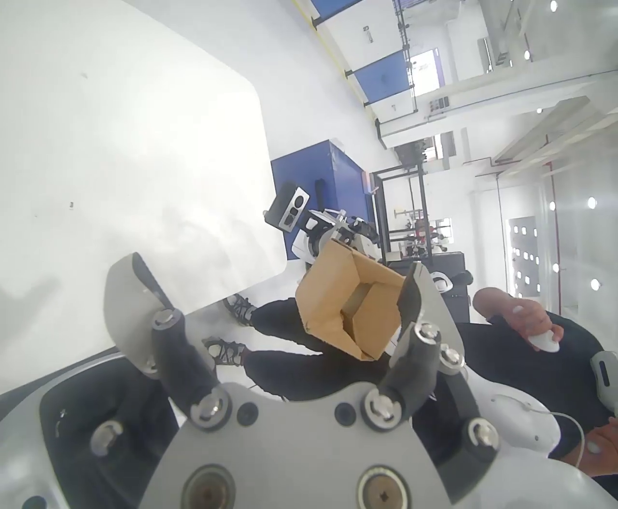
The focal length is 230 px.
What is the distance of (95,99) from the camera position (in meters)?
0.334

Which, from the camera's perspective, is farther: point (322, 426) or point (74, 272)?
point (74, 272)

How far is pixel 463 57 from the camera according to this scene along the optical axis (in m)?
4.711

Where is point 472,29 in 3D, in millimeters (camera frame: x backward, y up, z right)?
(-4481, 4921, 3766)

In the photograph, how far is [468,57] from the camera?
4675mm

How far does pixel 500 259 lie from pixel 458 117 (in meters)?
3.795

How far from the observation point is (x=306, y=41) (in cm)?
290.3

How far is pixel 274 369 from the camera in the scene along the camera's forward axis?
930 millimetres

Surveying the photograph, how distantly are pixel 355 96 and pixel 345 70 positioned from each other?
1.935 feet

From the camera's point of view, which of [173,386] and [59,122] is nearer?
[173,386]

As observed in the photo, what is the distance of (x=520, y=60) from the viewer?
13.452ft

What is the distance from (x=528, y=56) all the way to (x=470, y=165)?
2661mm

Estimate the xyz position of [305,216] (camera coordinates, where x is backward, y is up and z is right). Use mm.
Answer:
(-385, 64, 10)

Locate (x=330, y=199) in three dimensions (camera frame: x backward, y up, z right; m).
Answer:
(-0.811, 0.195, 0.110)

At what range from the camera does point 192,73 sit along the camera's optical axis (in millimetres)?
500

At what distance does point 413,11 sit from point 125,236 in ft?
23.104

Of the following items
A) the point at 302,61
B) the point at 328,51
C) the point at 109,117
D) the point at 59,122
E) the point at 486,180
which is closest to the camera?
the point at 59,122

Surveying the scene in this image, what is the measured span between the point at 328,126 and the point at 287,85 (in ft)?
3.389

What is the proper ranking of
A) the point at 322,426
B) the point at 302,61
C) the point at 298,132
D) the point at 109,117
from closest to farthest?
1. the point at 322,426
2. the point at 109,117
3. the point at 298,132
4. the point at 302,61

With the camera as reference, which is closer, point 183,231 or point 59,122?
point 59,122

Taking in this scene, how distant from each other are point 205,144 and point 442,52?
7.016 meters

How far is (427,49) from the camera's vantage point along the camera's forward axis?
4886 mm

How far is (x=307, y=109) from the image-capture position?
270.3 centimetres
